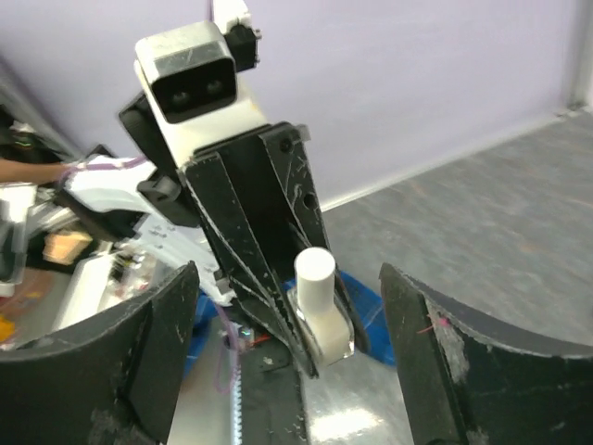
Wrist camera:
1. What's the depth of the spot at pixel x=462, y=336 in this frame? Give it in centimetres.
7.8 centimetres
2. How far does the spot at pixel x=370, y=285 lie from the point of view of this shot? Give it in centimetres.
70.5 centimetres
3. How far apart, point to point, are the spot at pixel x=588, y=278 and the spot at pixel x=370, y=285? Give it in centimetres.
34.6 centimetres
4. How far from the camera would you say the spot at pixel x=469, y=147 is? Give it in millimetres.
819 millimetres
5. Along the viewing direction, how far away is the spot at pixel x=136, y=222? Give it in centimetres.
53.6 centimetres
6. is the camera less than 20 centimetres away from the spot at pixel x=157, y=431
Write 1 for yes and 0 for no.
1
